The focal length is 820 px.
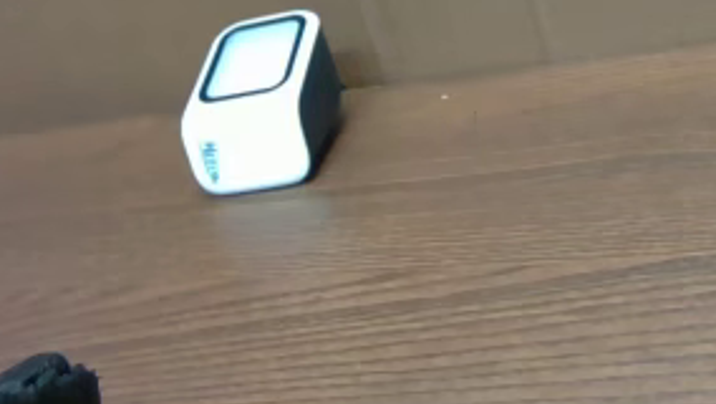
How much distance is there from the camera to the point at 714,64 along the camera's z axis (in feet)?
1.774

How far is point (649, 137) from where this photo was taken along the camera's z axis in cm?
48.9

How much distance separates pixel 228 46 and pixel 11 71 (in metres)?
0.366

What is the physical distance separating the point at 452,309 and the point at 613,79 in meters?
0.253

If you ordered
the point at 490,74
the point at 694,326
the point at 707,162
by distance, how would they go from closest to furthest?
the point at 694,326, the point at 707,162, the point at 490,74

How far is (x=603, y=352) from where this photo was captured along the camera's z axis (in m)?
0.353

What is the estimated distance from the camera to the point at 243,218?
0.575 m

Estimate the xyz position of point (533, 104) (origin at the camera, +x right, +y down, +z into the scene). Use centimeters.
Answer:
(12.7, -7.0, 57.9)

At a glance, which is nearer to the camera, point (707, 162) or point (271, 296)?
point (707, 162)

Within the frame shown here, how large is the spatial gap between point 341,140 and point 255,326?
20.7 cm

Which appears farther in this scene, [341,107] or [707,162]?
[341,107]

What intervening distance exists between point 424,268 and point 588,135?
151 mm

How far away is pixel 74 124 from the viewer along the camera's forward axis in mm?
892

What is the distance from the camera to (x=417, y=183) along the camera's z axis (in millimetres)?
537

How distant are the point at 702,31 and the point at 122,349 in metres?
0.439

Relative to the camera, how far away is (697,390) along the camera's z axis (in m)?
0.317

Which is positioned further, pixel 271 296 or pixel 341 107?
pixel 341 107

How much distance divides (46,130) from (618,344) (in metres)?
0.690

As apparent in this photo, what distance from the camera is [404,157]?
0.575 metres

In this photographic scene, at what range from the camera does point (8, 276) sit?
61.8 centimetres

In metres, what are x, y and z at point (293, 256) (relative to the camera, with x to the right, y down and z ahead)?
(-0.035, 0.031, 0.512)

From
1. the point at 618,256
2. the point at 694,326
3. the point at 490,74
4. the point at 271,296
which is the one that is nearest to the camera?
the point at 694,326

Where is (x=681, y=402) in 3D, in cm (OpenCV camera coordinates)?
(12.7, 8.0, 31.6)
